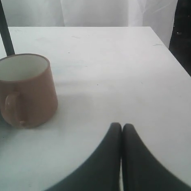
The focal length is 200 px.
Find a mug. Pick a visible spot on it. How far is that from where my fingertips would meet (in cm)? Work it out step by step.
Where the fingertips would meet: at (121, 138), depth: about 12.0 cm
Mug: at (25, 90), depth: about 28.4 cm
Forward = object depth - fingertip depth = 28.4 - 12.0 = 16.4 cm
Right of the fingertips: about -13.6 cm
Down from the fingertips: about -2.5 cm
Distance = sqrt(forward^2 + right^2 + down^2) = sqrt(16.4^2 + (-13.6)^2 + (-2.5)^2) = 21.5 cm
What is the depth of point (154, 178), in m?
0.066
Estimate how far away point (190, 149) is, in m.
0.314
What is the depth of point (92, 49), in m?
0.587
